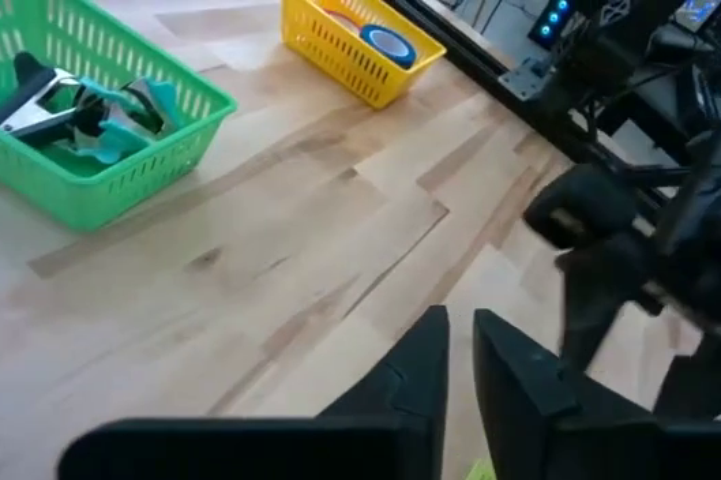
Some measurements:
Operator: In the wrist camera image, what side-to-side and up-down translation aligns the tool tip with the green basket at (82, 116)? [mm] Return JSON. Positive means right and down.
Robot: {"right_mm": -231, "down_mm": -41}
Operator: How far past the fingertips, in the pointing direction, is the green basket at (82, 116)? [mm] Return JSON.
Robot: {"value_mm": 199}
